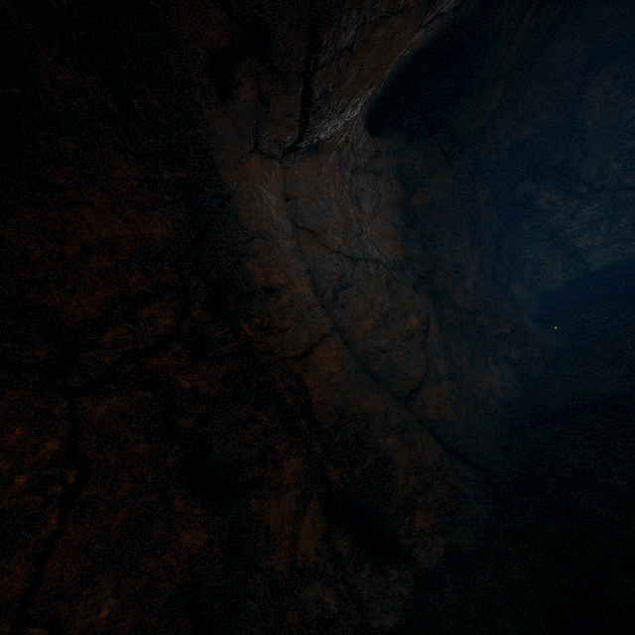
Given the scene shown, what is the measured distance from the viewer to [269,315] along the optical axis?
3664 mm

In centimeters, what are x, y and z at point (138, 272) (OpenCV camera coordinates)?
(-166, -42, 294)

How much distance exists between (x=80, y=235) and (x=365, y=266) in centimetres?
356

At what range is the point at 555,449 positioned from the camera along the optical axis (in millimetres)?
3285

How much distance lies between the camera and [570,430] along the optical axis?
3379 mm

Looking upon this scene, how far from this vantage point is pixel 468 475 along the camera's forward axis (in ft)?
11.3

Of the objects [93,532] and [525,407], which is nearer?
[93,532]

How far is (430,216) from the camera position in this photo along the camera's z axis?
6832mm

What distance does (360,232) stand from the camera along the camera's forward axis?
5059 mm

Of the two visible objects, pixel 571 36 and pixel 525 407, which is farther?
pixel 571 36

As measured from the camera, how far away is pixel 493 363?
556 centimetres

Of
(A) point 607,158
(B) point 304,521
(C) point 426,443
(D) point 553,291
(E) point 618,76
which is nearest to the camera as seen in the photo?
(B) point 304,521

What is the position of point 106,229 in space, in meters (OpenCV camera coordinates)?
(-1.80, -0.75, 2.72)

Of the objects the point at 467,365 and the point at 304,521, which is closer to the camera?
the point at 304,521

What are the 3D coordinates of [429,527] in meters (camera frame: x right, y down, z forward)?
(1.06, 1.99, 3.01)

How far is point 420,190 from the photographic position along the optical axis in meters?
6.46

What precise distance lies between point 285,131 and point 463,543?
451cm

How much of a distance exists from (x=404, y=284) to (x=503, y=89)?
3.98m

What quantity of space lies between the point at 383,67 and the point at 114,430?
425 cm

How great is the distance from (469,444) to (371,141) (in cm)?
463

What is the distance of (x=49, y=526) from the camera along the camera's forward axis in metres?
1.92

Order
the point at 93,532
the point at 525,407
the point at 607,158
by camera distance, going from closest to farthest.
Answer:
the point at 93,532 < the point at 525,407 < the point at 607,158

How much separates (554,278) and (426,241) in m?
5.84
